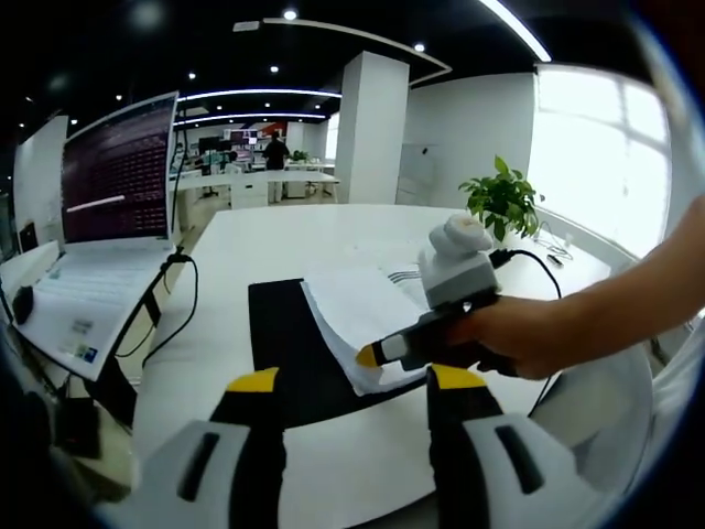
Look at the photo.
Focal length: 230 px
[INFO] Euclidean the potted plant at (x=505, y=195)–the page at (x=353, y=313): 860 millimeters
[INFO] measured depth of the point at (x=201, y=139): 4004 millimeters
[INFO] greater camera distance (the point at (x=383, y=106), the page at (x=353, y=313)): The point at (x=383, y=106)
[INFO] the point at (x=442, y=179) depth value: 3087 millimeters
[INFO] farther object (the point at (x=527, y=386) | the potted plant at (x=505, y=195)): The potted plant at (x=505, y=195)
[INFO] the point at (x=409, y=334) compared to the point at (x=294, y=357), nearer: The point at (x=409, y=334)
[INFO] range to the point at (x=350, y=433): 206 millimeters
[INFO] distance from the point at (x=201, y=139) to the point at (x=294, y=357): 5990 millimeters
